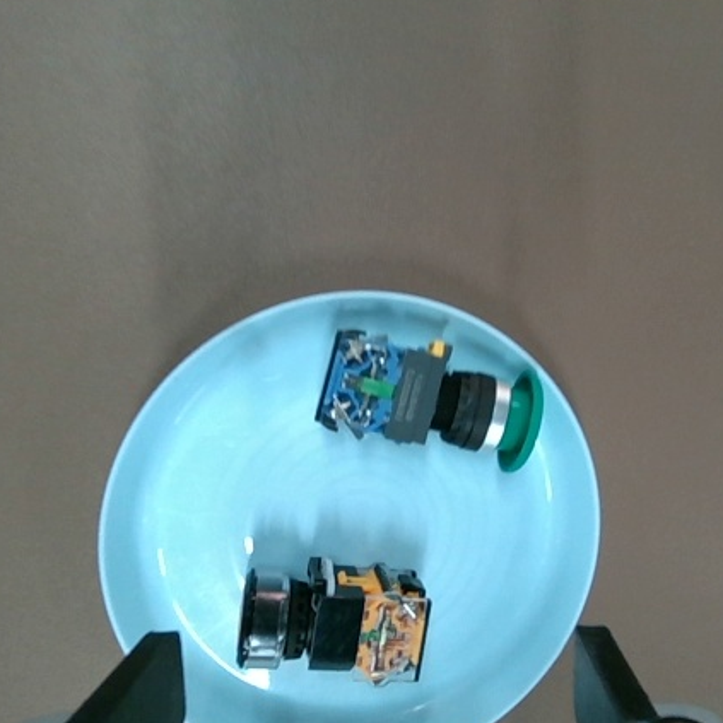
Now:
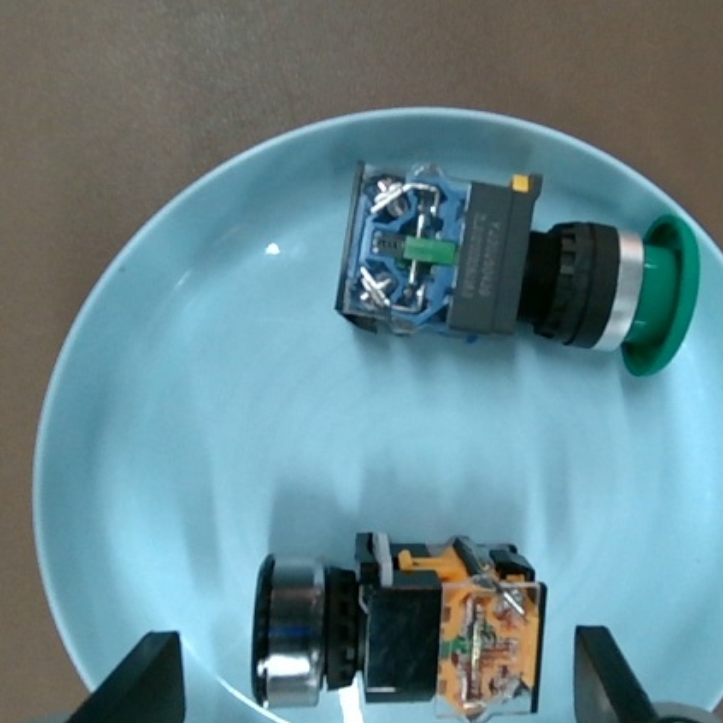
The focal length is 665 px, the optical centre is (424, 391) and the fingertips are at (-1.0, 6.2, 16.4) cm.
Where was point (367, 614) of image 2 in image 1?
[316, 612]
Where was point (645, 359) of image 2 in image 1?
[510, 461]
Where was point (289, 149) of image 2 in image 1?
[291, 311]
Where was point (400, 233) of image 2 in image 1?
[360, 375]
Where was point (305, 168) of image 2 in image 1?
[299, 319]
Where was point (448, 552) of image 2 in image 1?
[370, 574]
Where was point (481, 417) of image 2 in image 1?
[400, 487]
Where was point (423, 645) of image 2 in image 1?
[349, 634]
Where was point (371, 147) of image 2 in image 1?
[346, 310]
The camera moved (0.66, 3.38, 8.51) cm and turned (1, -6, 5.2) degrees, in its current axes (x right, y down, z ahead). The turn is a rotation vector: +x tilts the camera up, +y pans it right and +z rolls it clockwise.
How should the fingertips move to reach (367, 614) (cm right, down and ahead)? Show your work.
In image 1: (316, 612)
Lens distortion: small
With the camera's turn undone = (316, 612) rotated by (-1, 6, -5.2) degrees = (407, 628)
Shift in x = 407 - 367 = 40 px
Pixels from centre = 407 - 424 = -17 px
Depth = (focal length × move right - pixels from centre × move ahead) / shift = (665 × 0.66 - (-17) × 8.51) / 40 = (438.9 - (-144.67)) / 40 = 583.57 / 40 = 14.6 cm
Right of the camera = (x - centre x) × depth / focal length = (367 - 424) × 14.6 / 665 = -1.3 cm
Down from the camera = (y - centre y) × depth / focal length = (614 - 391) × 14.6 / 665 = 4.9 cm
Offset = (right, down, depth) - fingertips = (-1.3, 4.9, 14.6) - (-1.0, 6.2, 16.4) = (-0.3, -1.3, -1.8) cm
Between the fingers? maybe
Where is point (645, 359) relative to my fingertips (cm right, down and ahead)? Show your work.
In image 1: (510, 461)
Lens distortion: small
With the camera's turn undone = (510, 461) rotated by (-1, 6, -5.2) degrees = (589, 463)
Shift in y = 463 - 359 = 104 px
Pixels from centre = 463 - 391 = 72 px
Depth = (focal length × move down - pixels from centre × move ahead) / shift = (665 × 3.38 - 72 × 8.51) / 104 = (2247.7 - 612.72) / 104 = 1634.98 / 104 = 15.7 cm
Right of the camera = (x - centre x) × depth / focal length = (645 - 424) × 15.7 / 665 = 5.2 cm
Down from the camera = (y - centre y) × depth / focal length = (359 - 391) × 15.7 / 665 = -0.8 cm
Offset = (right, down, depth) - fingertips = (5.2, -0.8, 15.7) - (-1.0, 6.2, 16.4) = (6.2, -7.0, -0.7) cm
Between the fingers? no
